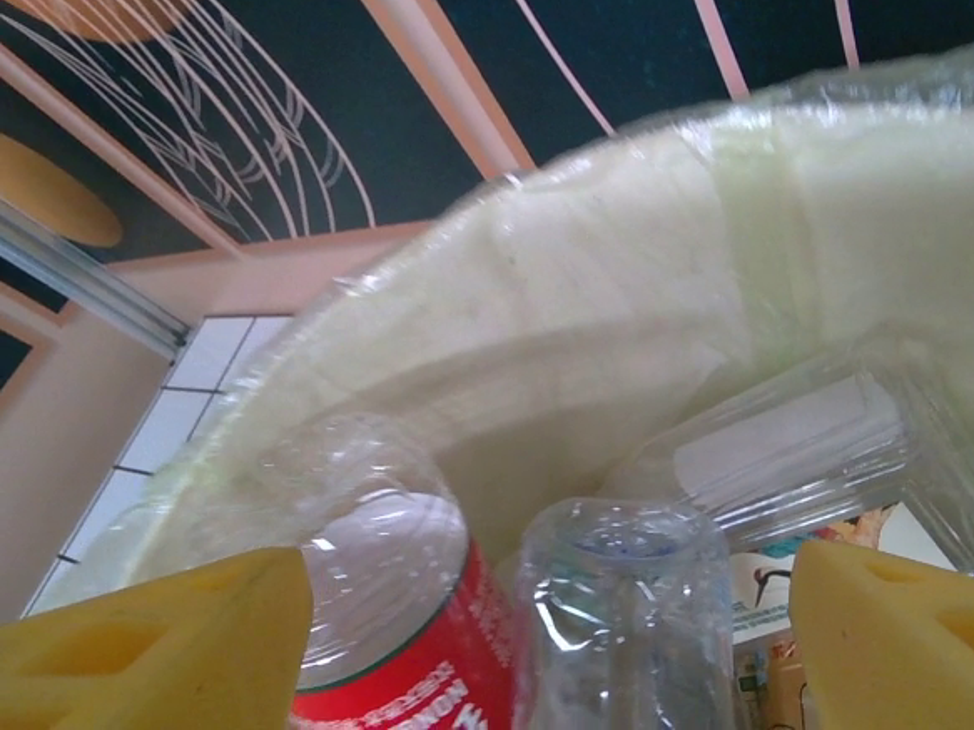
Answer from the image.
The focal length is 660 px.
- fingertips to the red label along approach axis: 3.5 centimetres
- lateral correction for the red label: 2.3 centimetres left
